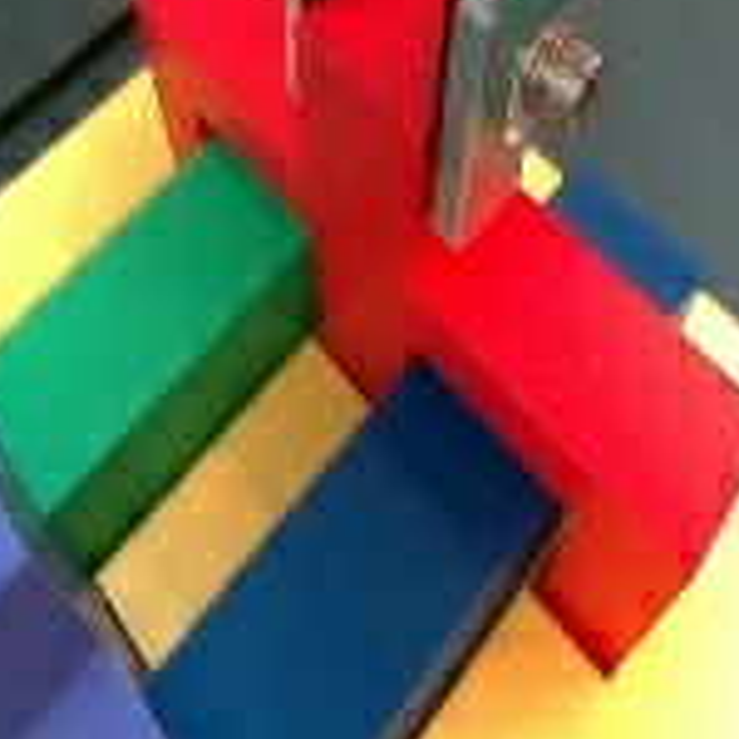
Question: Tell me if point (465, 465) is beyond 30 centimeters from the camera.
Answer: No.

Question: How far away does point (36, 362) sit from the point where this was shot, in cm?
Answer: 17.5 centimeters.

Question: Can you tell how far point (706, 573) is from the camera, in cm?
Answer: Maybe 17.9 centimeters.

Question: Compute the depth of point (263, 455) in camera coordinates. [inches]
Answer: About 7.7 inches from the camera.

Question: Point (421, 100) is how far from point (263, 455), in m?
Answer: ~0.087 meters

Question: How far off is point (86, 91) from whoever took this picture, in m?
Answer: I'd estimate 0.321 meters.

